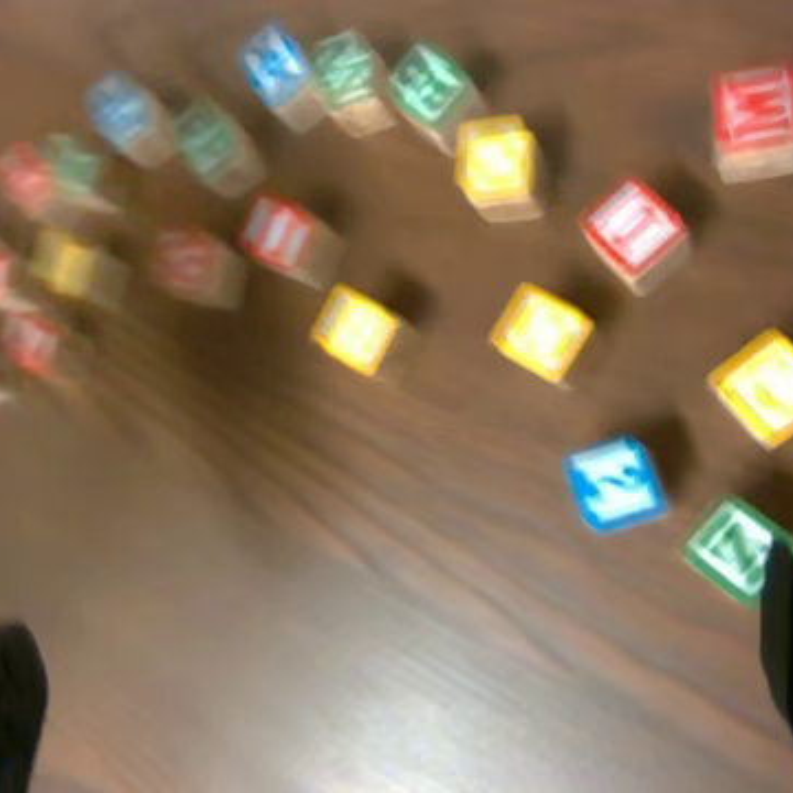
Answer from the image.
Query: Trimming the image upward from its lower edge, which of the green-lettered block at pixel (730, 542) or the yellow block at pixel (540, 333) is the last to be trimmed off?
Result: The yellow block.
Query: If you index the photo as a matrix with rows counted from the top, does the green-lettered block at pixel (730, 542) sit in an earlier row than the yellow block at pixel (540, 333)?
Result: No.
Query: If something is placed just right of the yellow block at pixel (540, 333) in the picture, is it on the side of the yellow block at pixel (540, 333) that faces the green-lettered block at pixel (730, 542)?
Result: Yes.
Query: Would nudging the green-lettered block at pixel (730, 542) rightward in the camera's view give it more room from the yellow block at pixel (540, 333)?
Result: Yes.
